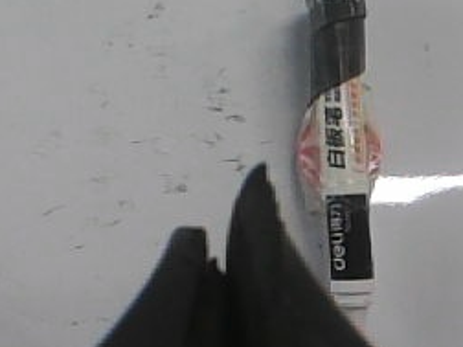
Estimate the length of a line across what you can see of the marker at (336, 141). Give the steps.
True span ~ 2.8 cm
Edge pixels: (298, 141), (379, 141)
Span in pixels = 379 - 298 = 81 px
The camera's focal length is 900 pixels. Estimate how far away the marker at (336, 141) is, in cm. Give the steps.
Distance = focal length * true span / span in pixels = 900 * 2.8 / 81 = 31.1 cm
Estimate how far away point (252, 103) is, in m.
0.33
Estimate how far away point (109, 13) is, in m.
0.34
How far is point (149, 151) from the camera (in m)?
0.33
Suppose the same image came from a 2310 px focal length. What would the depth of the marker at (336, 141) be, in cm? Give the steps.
Distance = focal length * true span / span in pixels = 2310 * 2.8 / 81 = 79.9 cm
